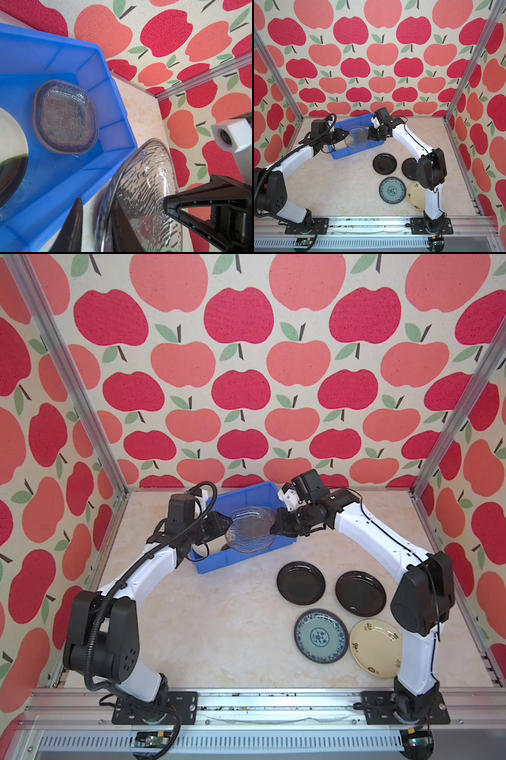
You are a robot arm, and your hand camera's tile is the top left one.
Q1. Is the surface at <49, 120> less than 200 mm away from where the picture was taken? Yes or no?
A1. No

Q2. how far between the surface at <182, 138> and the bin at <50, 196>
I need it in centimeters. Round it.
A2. That's roughly 72 cm.

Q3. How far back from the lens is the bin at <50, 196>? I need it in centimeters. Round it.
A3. Its depth is about 21 cm.

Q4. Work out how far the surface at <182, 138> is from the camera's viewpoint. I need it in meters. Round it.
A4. It's about 0.81 m away.

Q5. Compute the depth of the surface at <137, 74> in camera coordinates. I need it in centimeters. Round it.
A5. The depth is 63 cm.

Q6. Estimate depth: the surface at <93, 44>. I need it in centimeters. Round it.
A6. Around 29 cm.

